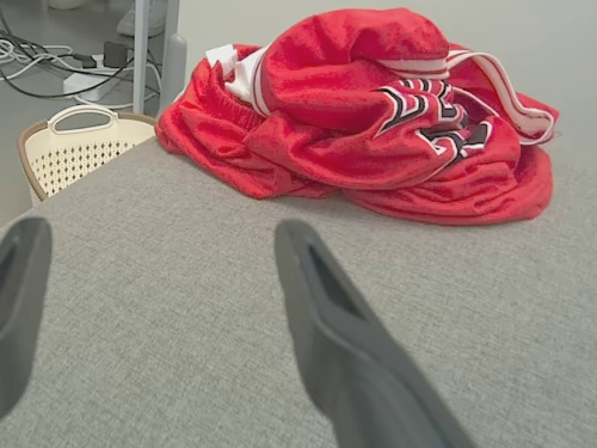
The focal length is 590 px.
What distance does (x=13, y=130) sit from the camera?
1.196 m

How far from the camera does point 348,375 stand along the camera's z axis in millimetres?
77

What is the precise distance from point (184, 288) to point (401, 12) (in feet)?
0.696

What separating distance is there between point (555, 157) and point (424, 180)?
0.173 meters

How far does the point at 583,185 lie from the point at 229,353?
0.290m

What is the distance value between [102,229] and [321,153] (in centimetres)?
13.5

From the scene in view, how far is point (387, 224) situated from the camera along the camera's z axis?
359 mm

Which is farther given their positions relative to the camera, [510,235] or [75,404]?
[510,235]

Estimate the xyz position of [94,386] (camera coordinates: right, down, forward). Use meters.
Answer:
(-0.087, 0.071, 0.245)

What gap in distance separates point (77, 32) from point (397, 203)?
65.81 inches

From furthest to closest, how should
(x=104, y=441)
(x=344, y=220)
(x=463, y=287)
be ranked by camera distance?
(x=344, y=220), (x=463, y=287), (x=104, y=441)

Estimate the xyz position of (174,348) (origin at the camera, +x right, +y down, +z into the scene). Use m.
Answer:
(-0.056, 0.057, 0.265)

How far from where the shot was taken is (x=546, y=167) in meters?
0.411

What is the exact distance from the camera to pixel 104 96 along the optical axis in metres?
1.371

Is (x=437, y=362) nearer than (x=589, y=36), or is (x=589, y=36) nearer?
(x=437, y=362)

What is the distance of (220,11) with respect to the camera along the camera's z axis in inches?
38.21

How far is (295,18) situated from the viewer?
91.9 centimetres

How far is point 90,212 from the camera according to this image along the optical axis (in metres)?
0.346

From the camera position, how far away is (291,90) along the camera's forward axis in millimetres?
351

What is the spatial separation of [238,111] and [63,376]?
0.723 feet

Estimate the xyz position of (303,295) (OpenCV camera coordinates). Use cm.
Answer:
(0.0, 1.0, 8.7)

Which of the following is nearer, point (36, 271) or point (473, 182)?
point (36, 271)

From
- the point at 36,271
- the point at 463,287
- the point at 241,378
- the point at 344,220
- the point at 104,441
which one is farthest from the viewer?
the point at 344,220
